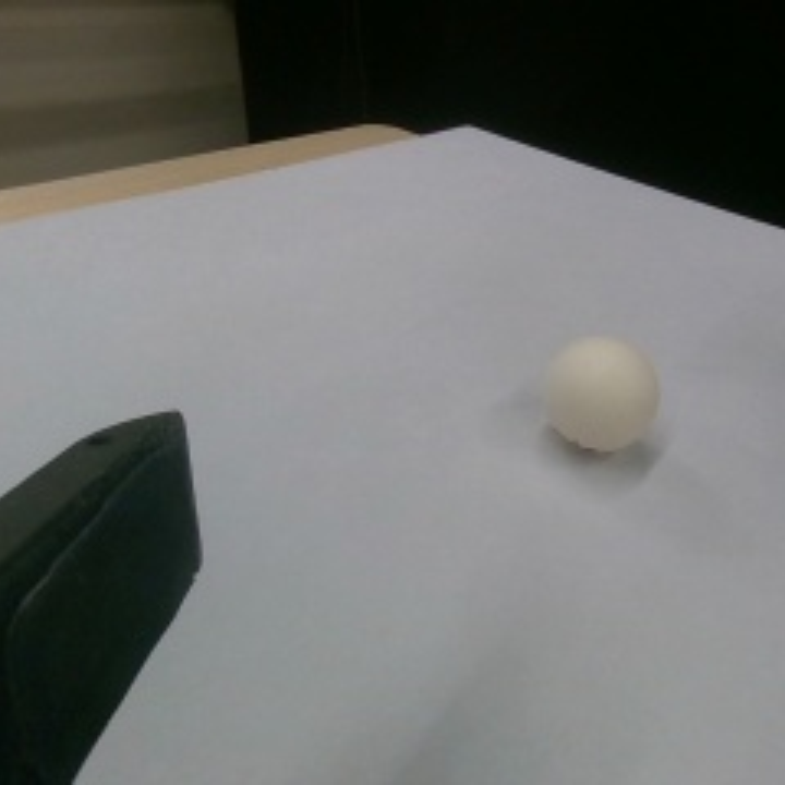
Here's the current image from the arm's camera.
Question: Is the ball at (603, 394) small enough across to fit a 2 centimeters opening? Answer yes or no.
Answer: no

